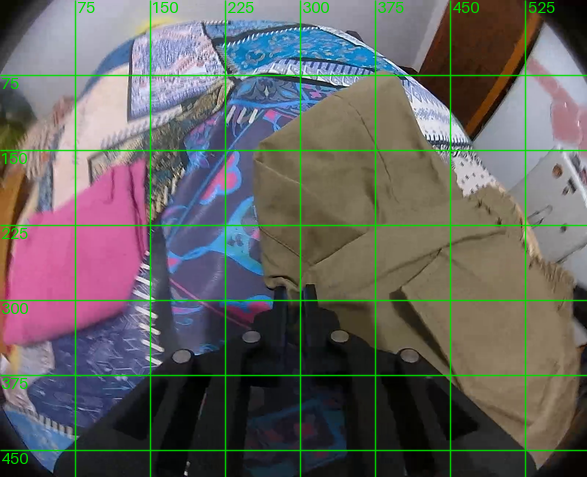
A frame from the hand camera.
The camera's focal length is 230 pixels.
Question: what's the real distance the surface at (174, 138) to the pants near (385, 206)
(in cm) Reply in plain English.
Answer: The surface at (174, 138) and the pants near (385, 206) are 20.4 cm apart.

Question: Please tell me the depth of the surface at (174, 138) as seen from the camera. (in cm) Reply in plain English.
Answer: The distance between the lens and the surface at (174, 138) is 18.9 cm.

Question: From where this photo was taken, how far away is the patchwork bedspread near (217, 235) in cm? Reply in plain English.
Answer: The depth at the patchwork bedspread near (217, 235) is 12.7 cm.

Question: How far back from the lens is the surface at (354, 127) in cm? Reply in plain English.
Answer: The estimated depth of the surface at (354, 127) from the camera is 13.0 cm.

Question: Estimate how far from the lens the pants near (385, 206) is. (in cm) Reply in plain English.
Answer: The range from the camera to the pants near (385, 206) is 13.2 cm.

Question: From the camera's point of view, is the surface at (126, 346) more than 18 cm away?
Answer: nope

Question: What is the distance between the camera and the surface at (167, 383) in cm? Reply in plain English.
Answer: The surface at (167, 383) lies at roughly 5.0 cm from the camera.

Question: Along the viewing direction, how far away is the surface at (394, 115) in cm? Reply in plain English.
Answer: The surface at (394, 115) lies at roughly 13.9 cm from the camera.

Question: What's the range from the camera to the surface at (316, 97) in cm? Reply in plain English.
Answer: From the viewpoint of this photo, the surface at (316, 97) is 17.3 cm away.

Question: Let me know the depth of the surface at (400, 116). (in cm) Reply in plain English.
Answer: Measured from the camera, the surface at (400, 116) is 14.0 cm away.

